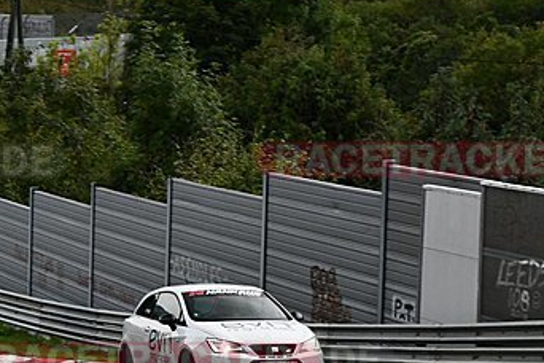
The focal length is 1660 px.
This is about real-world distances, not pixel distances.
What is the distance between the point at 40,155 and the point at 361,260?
726 inches

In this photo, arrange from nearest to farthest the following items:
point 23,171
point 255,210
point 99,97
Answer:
point 255,210
point 23,171
point 99,97

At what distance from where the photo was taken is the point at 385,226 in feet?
78.6

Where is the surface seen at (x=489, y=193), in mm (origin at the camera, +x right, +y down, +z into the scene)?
(2886, 160, 22320)

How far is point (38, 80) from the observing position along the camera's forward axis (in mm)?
51448

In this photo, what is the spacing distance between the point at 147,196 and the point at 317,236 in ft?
49.2

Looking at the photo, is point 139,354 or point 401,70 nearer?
point 139,354

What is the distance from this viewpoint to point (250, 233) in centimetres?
2685

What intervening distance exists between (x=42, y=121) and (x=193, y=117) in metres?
4.35

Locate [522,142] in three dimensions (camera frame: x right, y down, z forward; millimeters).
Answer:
(5799, -902, 38925)

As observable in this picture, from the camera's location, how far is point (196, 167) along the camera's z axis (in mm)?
36159

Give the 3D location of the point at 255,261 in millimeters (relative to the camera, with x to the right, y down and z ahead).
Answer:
(-270, 1297, 26815)

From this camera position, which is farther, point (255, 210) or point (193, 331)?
point (255, 210)

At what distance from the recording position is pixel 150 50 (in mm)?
48295

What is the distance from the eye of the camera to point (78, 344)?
30.0 meters

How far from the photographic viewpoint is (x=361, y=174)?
143ft

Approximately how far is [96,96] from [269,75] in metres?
6.63

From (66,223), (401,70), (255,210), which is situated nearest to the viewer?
(255,210)

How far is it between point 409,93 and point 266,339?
50755mm

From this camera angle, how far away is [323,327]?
921 inches

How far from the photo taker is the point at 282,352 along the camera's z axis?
745 inches

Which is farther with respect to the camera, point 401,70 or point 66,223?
point 401,70

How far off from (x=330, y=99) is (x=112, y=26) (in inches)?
469
